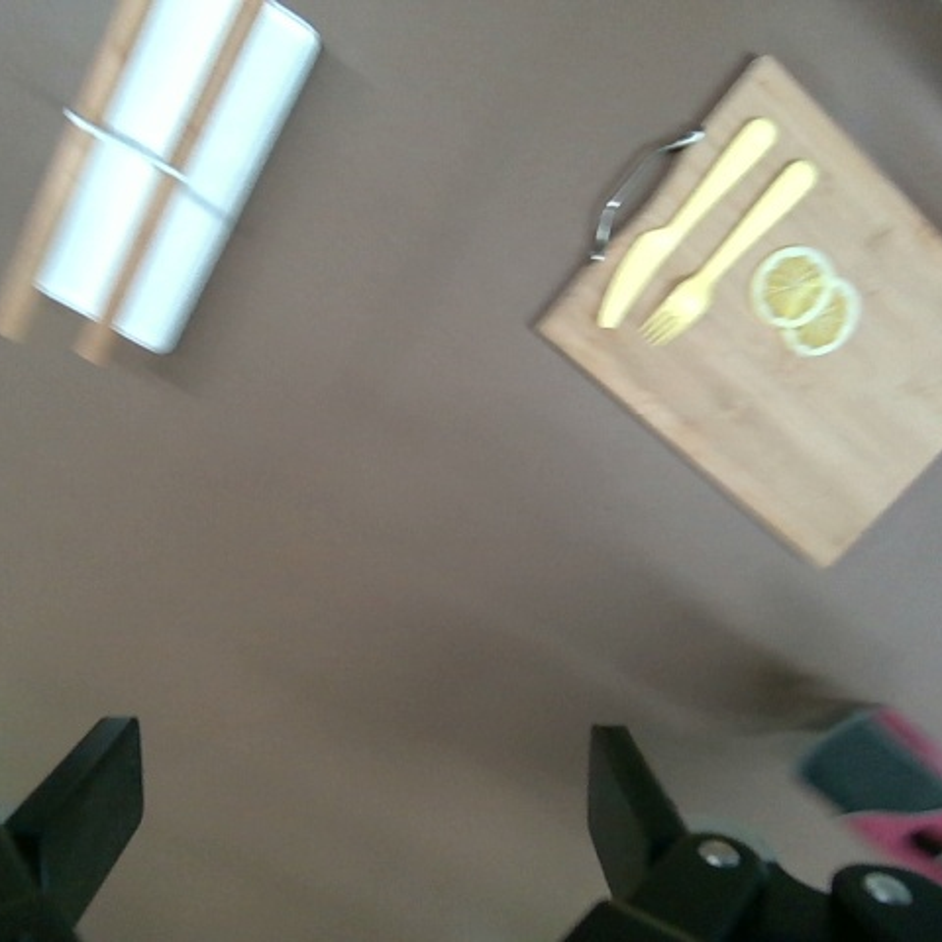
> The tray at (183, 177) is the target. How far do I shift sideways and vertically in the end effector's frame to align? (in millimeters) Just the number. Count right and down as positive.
(-120, -208)
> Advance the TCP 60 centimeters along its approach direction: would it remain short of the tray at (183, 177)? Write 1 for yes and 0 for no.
0
